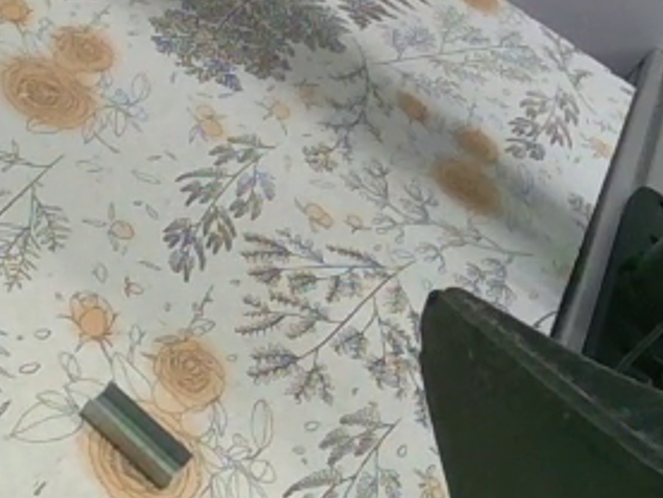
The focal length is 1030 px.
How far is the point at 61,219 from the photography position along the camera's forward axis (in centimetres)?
37.8

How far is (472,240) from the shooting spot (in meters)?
0.506

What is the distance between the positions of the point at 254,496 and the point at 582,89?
425 mm

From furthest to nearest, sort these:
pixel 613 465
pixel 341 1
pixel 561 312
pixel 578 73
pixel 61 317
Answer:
1. pixel 578 73
2. pixel 341 1
3. pixel 561 312
4. pixel 61 317
5. pixel 613 465

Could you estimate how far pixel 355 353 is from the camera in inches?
16.24

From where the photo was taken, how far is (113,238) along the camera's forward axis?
386mm

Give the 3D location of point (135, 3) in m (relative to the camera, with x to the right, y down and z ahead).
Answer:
(-0.098, -0.122, 0.498)

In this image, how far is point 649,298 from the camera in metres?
0.503

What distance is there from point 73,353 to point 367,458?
4.43 inches

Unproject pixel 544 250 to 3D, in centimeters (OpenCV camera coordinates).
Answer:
(10.1, 0.0, 53.1)

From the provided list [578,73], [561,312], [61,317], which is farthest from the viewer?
[578,73]

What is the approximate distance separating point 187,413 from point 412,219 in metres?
0.181

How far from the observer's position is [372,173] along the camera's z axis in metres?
0.501

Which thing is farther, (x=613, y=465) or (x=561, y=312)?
(x=561, y=312)

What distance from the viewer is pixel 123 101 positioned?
17.47 inches

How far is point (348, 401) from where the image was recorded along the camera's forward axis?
15.48 inches

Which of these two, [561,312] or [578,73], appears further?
[578,73]

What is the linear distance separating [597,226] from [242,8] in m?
0.219

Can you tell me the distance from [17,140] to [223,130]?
0.343ft

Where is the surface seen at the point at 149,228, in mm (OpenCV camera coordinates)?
(-72, -8, 399)

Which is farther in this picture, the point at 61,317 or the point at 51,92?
the point at 51,92

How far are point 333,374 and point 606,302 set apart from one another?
0.168 metres

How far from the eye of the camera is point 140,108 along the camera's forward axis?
0.446 metres
